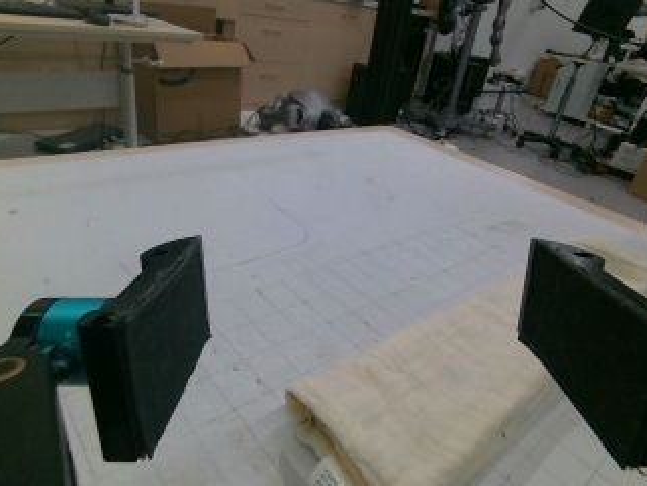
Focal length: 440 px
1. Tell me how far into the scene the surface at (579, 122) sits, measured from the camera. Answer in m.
3.831 m or so.
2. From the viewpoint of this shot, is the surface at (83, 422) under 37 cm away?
yes
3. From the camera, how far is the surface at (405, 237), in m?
Roughly 0.377 m from the viewpoint.
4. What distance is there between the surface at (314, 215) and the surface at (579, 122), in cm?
About 424.0 cm apart.
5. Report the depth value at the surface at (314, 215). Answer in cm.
The surface at (314, 215) sits about 38.8 cm away.
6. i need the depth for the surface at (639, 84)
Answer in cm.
Looks like 330.6 cm.
